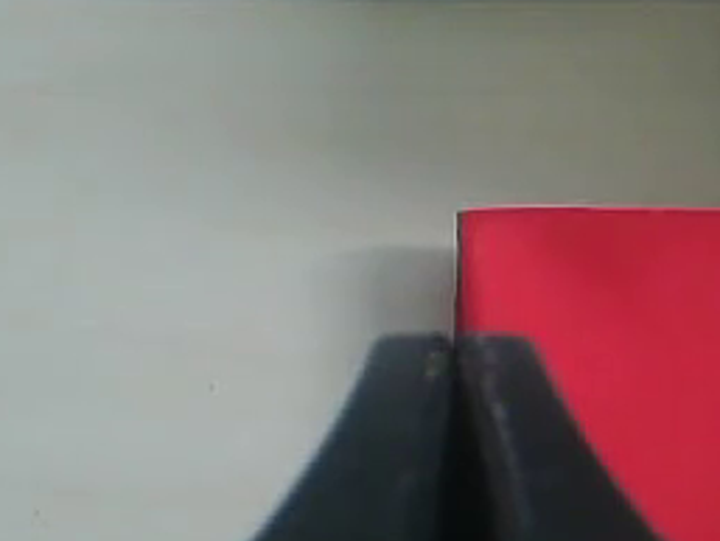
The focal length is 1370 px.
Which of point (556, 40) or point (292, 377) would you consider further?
point (556, 40)

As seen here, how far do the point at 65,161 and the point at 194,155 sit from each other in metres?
0.052

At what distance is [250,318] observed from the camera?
480mm

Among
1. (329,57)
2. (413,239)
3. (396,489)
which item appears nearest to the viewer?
(396,489)

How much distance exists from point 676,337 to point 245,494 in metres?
0.141

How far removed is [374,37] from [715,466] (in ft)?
1.058

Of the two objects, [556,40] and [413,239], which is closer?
[413,239]

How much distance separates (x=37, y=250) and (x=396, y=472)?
0.442 m

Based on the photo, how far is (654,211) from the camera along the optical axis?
49.4 centimetres

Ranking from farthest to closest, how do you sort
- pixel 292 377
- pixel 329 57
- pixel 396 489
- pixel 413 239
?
pixel 329 57, pixel 413 239, pixel 292 377, pixel 396 489

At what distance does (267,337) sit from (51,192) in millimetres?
132

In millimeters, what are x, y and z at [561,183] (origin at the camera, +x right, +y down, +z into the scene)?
(79, -34, 541)

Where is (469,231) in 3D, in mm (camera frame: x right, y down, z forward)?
(39, -14, 495)

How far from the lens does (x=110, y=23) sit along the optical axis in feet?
2.227

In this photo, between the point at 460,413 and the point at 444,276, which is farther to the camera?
the point at 444,276

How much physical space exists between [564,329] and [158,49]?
0.290 meters

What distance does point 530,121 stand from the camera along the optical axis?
0.582 m

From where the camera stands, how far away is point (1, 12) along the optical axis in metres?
0.692

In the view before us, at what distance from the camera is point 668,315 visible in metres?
0.446

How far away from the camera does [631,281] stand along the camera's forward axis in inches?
18.14

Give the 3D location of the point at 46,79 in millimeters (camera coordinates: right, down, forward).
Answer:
(-142, -86, 630)

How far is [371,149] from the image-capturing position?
0.567 meters

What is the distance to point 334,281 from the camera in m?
0.494
